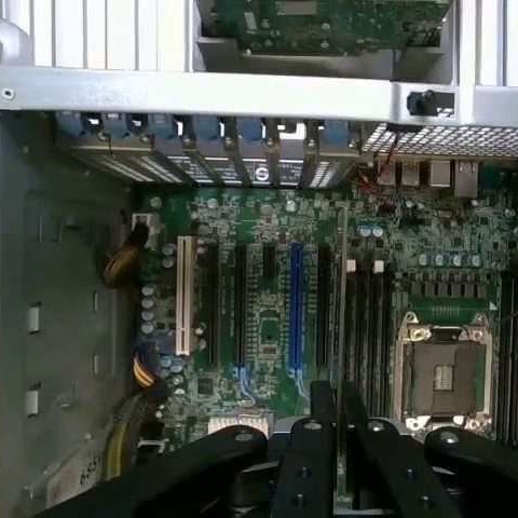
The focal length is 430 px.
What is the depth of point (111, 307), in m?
0.283
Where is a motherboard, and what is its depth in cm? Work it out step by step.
Position in the image: (277, 290)
Endpoints: (139, 312), (501, 296)
Size in pixels = sqrt((501 - 139)^2 + (312 - 296)^2) = 362 px
Actual size: about 27.6 cm
Depth = focal length * actual size / size in pixels = 430 * 27.6 / 362 = 32.8 cm
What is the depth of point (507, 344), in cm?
33.0
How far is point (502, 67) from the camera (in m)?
0.351
